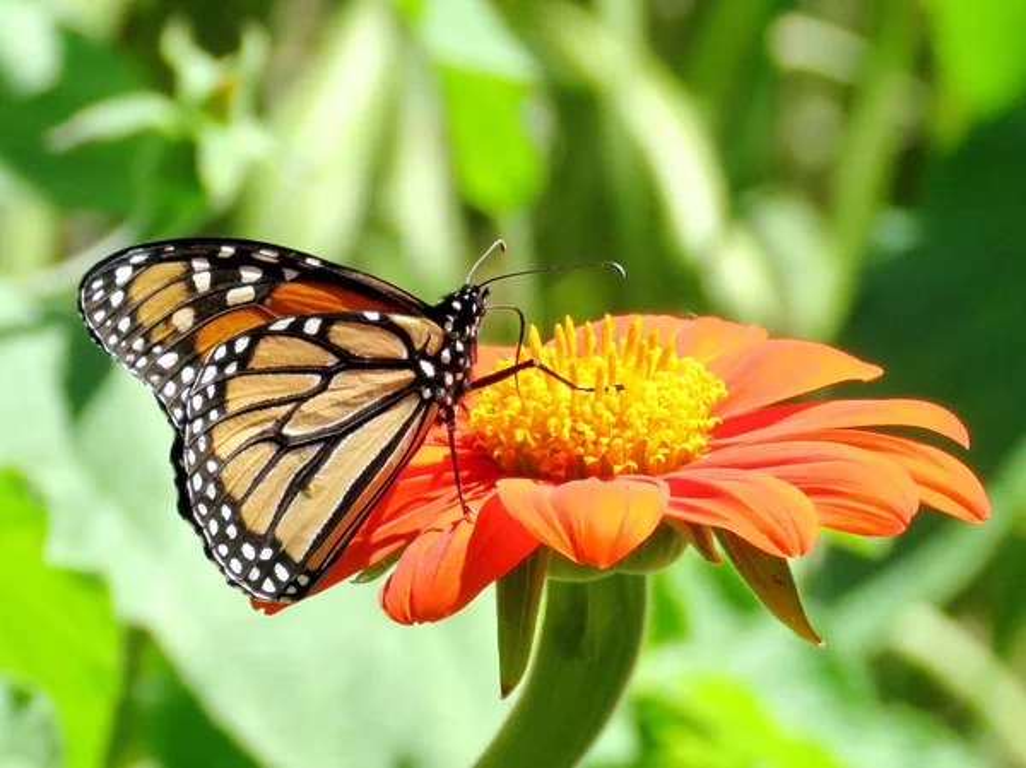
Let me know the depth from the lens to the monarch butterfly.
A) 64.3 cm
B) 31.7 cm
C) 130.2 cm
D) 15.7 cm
B)
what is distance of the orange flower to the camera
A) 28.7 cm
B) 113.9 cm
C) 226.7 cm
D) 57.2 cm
A)
